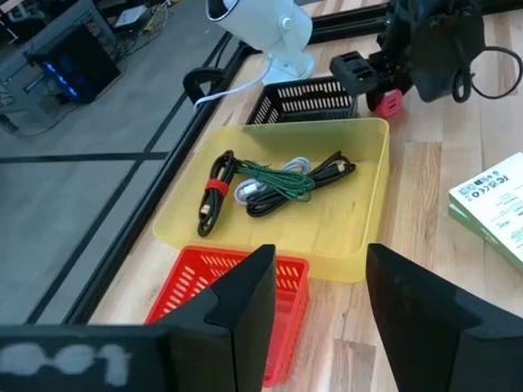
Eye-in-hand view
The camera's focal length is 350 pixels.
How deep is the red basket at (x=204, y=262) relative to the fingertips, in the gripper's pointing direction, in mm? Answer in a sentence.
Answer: The forward distance from the fingertips along the gripper's pointing direction to the red basket at (x=204, y=262) is 248 millimeters.
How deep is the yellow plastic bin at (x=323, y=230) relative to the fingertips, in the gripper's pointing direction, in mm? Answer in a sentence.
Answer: The forward distance from the fingertips along the gripper's pointing direction to the yellow plastic bin at (x=323, y=230) is 278 millimeters.
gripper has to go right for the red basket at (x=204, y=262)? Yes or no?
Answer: No
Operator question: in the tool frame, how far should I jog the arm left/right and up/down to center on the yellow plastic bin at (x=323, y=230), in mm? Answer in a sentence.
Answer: The in-plane displacement from the gripper axis to the yellow plastic bin at (x=323, y=230) amounts to 25 millimeters to the right and 119 millimeters down.
